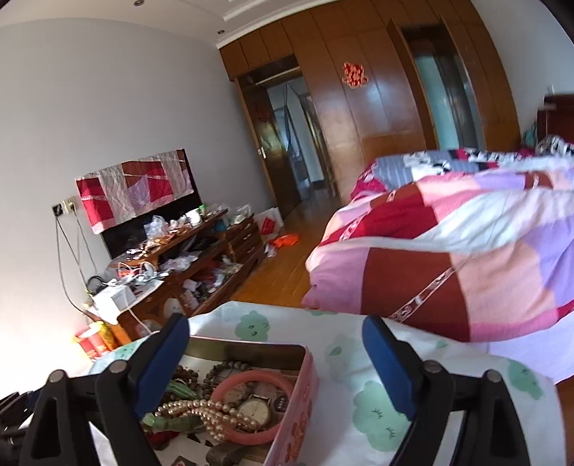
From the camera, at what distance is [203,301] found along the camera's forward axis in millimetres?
1438

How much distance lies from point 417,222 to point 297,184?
3536mm

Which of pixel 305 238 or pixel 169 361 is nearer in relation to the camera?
pixel 169 361

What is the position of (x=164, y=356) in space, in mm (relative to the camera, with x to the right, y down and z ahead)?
(-45, 45, 74)

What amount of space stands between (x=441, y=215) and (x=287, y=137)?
12.229 ft

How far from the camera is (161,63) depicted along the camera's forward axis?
1740mm

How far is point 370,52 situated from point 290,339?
3.032 metres

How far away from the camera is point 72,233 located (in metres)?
1.023

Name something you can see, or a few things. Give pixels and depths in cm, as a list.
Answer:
- patchwork quilt [459, 258]: 35.2 cm

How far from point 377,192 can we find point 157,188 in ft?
4.553

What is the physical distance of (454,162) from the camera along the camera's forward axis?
91.6 cm

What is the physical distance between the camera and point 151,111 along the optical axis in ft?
5.396

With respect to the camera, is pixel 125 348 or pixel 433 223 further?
pixel 433 223

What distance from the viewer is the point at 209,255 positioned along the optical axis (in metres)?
1.555

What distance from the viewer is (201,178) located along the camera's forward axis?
212.1 cm

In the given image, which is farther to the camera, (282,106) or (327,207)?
(282,106)

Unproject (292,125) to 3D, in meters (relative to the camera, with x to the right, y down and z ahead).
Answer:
(0.114, -1.823, 3.855)

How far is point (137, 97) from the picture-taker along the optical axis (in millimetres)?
1515
